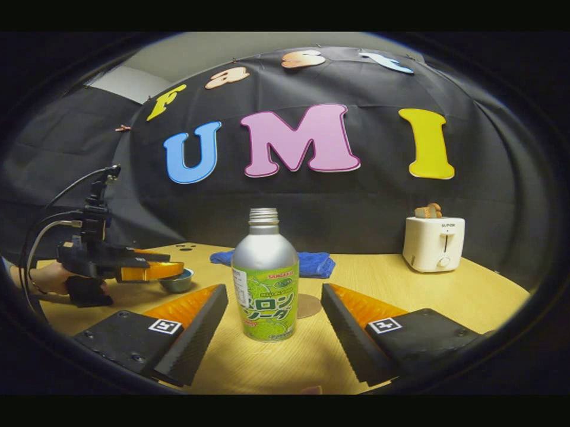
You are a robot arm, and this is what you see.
- distance from camera to the surface at [372, 194] (cm): 52
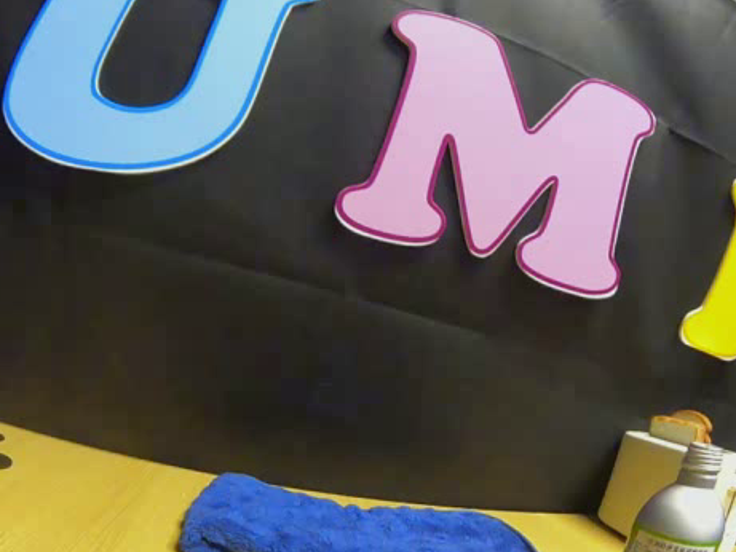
- distance from camera to the surface at [647, 380] (cm): 64
